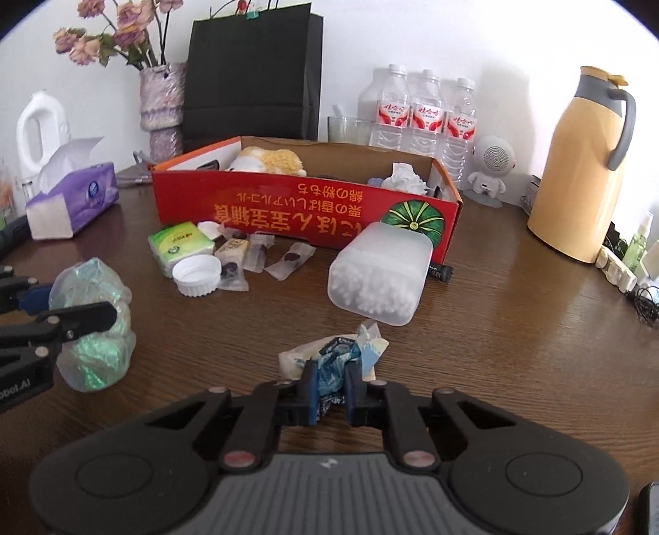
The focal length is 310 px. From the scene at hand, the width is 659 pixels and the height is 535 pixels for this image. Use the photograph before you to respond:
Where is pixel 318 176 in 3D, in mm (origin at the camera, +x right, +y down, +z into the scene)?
(-20, -191, 463)

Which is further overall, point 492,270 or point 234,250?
point 492,270

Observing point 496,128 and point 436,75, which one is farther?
point 496,128

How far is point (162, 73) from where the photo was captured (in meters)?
0.42

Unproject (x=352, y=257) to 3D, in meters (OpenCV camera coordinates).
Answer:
(0.015, -0.027, 0.212)

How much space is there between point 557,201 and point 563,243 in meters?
0.06

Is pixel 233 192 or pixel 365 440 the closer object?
pixel 365 440

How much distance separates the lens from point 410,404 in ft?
0.27

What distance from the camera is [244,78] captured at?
1.381 feet

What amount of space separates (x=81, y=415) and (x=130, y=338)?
2.41 inches

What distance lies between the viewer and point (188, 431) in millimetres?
62

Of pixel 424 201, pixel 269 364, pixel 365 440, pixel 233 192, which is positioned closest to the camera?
pixel 365 440

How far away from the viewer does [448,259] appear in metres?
0.31

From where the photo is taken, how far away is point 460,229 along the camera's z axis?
0.38m

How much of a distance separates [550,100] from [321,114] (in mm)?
477

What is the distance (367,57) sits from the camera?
0.45 metres

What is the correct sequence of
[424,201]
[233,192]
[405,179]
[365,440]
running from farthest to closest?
[405,179] → [233,192] → [424,201] → [365,440]

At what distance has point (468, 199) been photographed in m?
0.50

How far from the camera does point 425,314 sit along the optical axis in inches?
9.02

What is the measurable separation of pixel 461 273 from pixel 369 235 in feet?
0.37

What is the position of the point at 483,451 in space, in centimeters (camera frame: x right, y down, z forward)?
(3.3, 3.4, 5.4)

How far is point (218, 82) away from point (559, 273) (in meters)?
0.63

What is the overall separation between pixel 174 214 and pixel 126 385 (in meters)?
0.22
